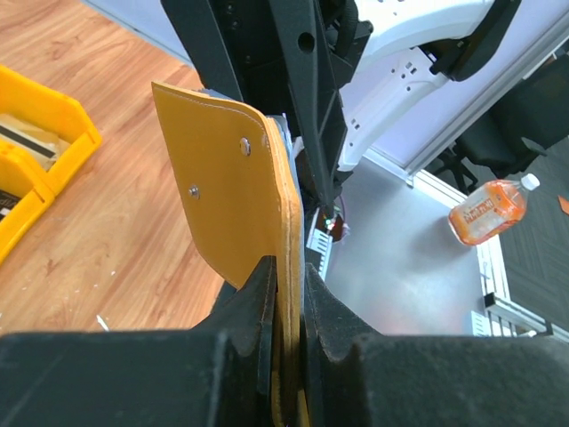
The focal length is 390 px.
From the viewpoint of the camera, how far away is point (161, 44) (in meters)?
0.837

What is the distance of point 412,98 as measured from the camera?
0.512 metres

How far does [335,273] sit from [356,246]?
8.7cm

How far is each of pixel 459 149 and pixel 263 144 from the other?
8.437ft

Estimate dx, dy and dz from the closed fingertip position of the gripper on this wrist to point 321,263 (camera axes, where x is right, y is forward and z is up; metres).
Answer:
(0.062, 0.517, -0.067)

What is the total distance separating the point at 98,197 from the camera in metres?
0.550

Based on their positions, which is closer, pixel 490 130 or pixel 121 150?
pixel 121 150

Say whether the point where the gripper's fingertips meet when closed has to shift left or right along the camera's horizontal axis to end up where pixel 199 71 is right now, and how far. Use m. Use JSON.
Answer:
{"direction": "left", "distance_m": 0.043}

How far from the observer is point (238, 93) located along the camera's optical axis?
18.6 cm

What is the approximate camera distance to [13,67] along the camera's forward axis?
61.0 cm

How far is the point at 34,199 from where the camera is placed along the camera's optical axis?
46.7cm

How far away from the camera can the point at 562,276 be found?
2805 millimetres

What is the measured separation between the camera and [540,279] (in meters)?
2.632

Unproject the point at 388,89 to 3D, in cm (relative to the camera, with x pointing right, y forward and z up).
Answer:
(14.1, 52.0, 16.8)

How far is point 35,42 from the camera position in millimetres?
659

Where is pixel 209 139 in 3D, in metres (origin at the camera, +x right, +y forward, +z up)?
(-0.029, 0.150, 0.029)

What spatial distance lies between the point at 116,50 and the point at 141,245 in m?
0.424

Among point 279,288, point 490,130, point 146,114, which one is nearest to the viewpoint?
point 279,288

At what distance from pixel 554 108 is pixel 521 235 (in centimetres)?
107.4

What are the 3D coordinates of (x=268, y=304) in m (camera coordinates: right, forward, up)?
(-0.004, 0.097, -0.023)

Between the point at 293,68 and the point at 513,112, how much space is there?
264.6 cm

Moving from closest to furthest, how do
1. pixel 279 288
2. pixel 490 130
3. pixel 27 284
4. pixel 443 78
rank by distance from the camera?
pixel 279 288 → pixel 27 284 → pixel 443 78 → pixel 490 130

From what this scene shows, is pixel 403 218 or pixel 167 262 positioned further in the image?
pixel 403 218

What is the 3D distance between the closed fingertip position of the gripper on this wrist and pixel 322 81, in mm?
97

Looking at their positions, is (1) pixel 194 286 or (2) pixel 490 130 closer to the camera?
(1) pixel 194 286

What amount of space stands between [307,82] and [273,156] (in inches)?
2.94

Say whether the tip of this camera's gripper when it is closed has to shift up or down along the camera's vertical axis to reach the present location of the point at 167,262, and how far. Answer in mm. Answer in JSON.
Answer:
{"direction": "down", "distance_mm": 49}
